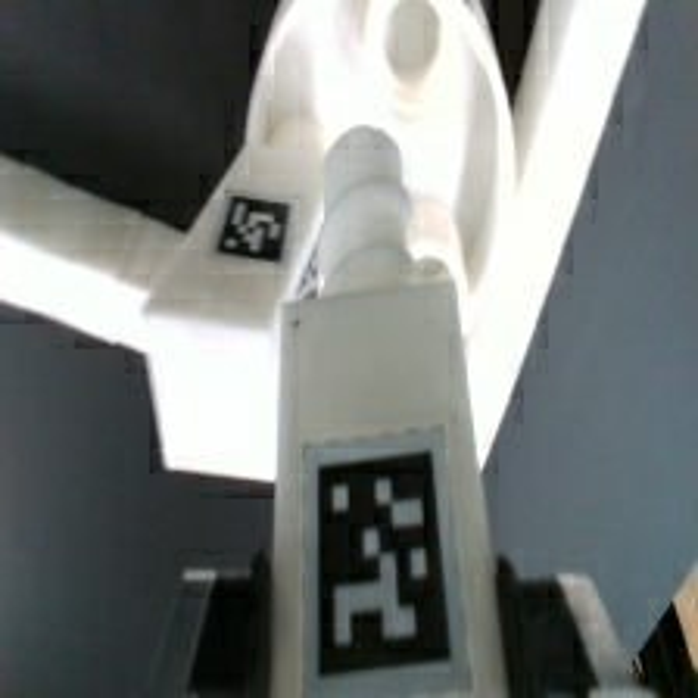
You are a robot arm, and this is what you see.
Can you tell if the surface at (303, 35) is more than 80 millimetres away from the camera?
Yes
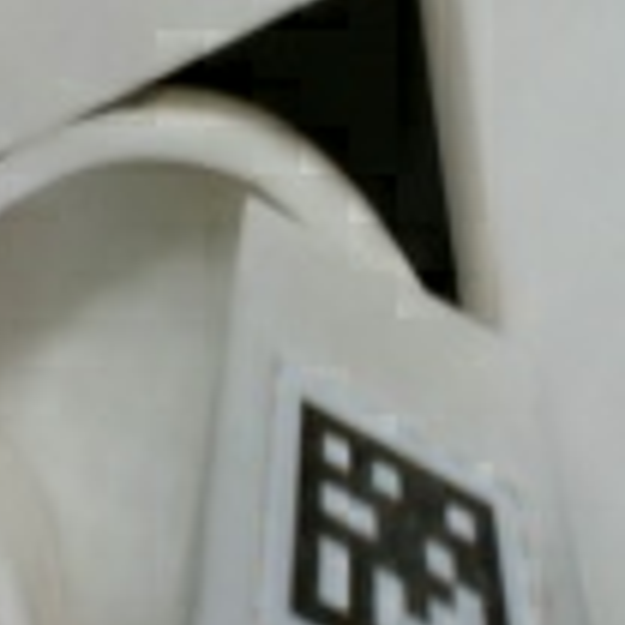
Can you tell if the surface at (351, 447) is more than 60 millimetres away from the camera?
Yes
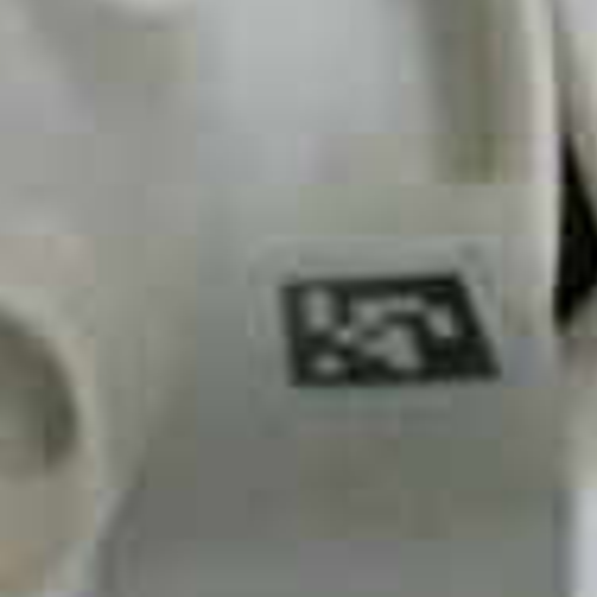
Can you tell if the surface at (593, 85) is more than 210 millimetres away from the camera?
No
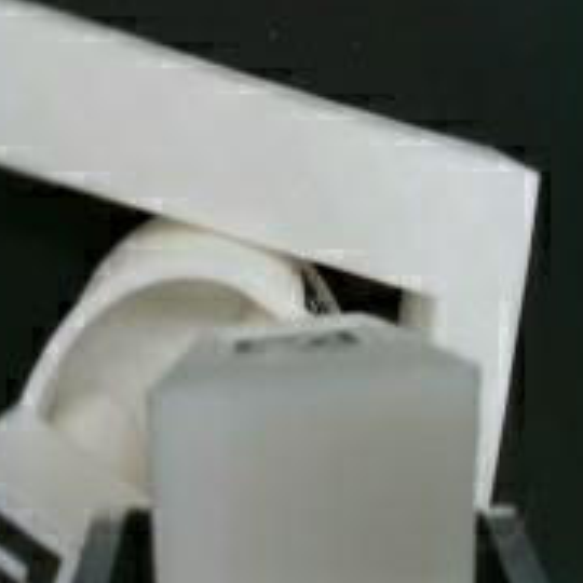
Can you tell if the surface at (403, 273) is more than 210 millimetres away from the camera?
No
